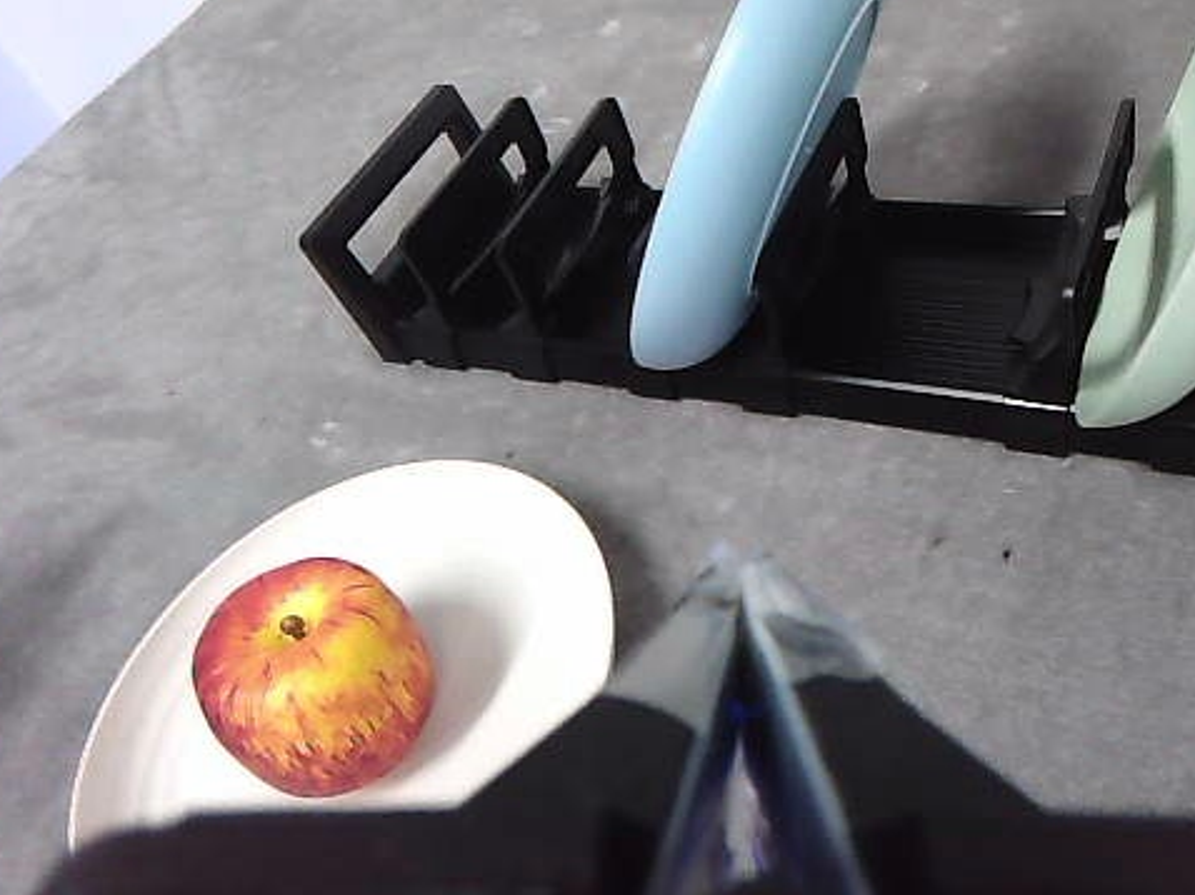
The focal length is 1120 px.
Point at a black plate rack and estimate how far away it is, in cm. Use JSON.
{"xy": [936, 316], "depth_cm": 46.4}
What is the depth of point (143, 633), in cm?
47.2
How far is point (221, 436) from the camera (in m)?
0.544
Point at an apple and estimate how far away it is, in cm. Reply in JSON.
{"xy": [313, 671], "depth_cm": 34.7}
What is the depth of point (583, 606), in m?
0.398
